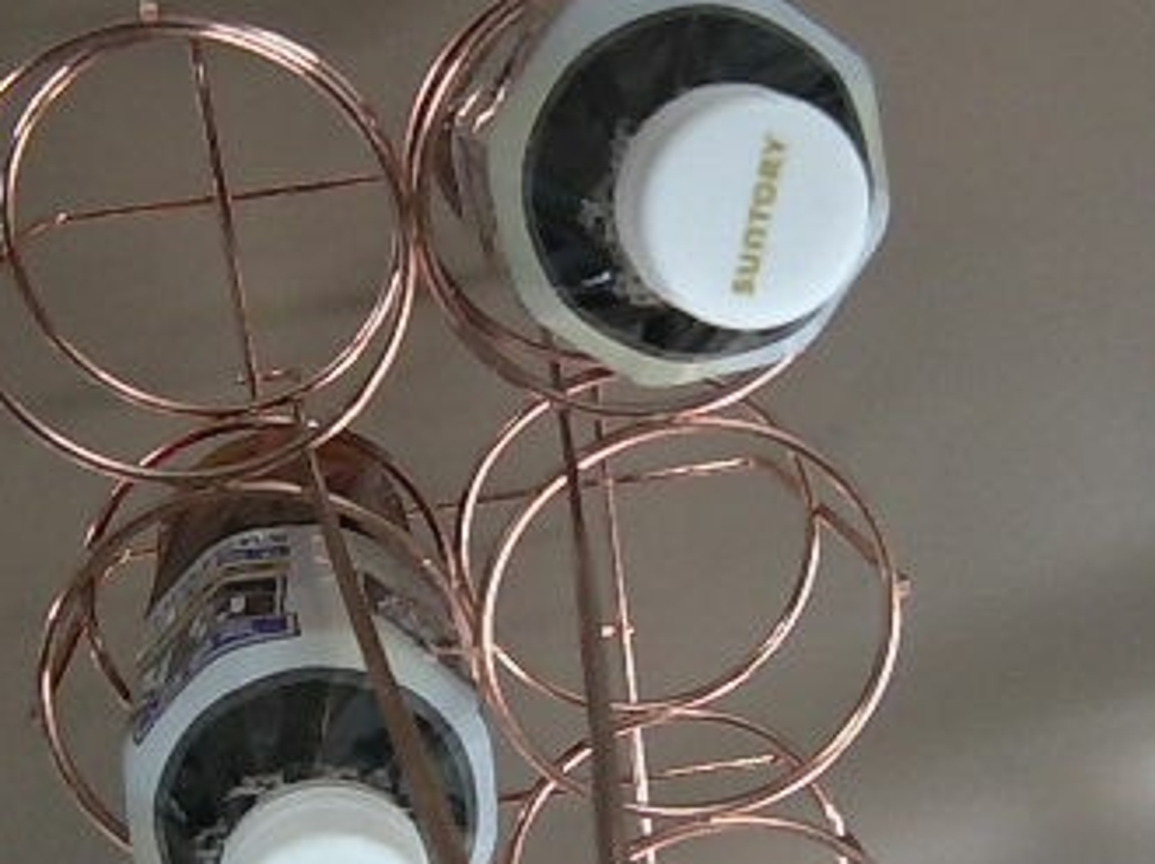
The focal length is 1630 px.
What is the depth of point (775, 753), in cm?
55.1
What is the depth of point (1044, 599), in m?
0.546
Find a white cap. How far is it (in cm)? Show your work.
Location: (747, 194)
Endpoints: (617, 206), (869, 206)
Size in pixels = 869 - 617 = 252 px
Real size ≈ 3.6 cm
Distance from the camera = focal length * real size / size in pixels = 1630 * 3.6 / 252 = 23.3 cm
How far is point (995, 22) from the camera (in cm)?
48.3
